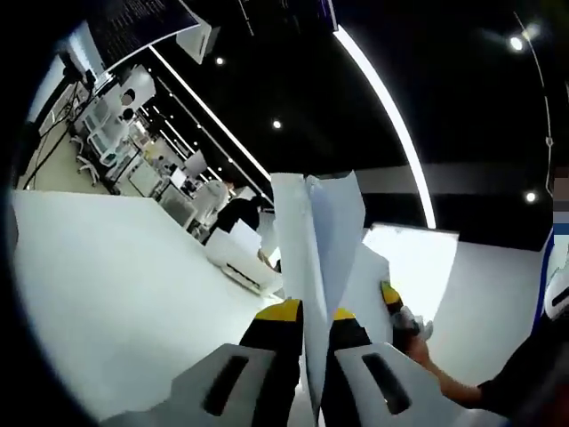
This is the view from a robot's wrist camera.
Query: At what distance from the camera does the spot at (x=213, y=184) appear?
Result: 2.61 m
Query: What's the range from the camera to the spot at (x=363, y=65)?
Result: 1.16 m
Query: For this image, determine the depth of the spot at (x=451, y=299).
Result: 1.69 m
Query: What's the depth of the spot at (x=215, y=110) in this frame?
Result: 3.57 m
